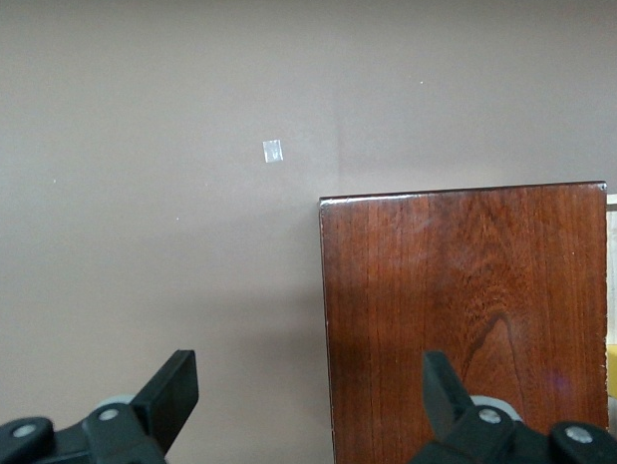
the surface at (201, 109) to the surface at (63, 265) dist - 30.5 centimeters
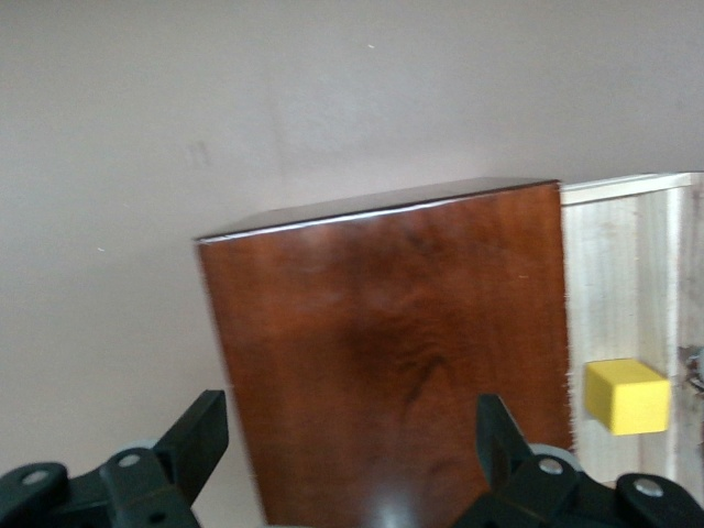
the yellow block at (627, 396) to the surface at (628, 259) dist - 12.4 centimeters
